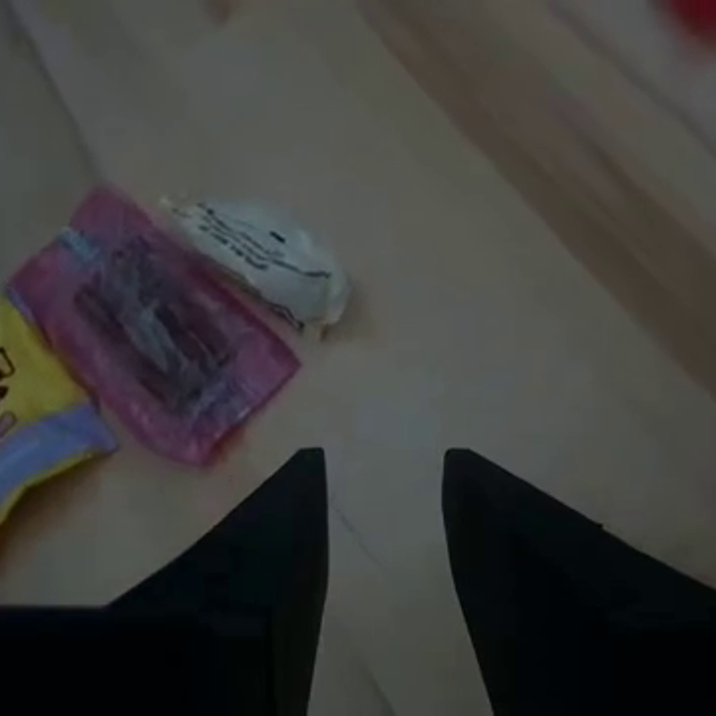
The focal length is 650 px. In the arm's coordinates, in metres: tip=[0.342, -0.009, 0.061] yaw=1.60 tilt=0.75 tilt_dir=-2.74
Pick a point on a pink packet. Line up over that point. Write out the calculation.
Pink packet: pixel (179, 360)
Going straight down, the gripper lands at: (455, 516)
Error right in the image ≈ -0.085 m
Error up in the image ≈ 0.050 m
Image right, in the arm's axes = (cos(yaw), sin(yaw)) = (cos(1.60), sin(1.60)) = (-0.029, 1.000)
Image up, in the arm's axes = (-sin(yaw), cos(yaw)) = (-1.000, -0.029)
Move = error right × image right + error up × image up = -0.085 × (-0.029, 1.000) + 0.050 × (-1.000, -0.029) = (-0.048, -0.086) m
New position = tip + move = (0.342, -0.009) + (-0.048, -0.086) = (0.294, -0.095) m
Distance to move = √((-0.048)² + (-0.086)²) = 0.098 m
Lined up to begin with (within 0.02 m)? 0.098 ≥ 0.02, so no
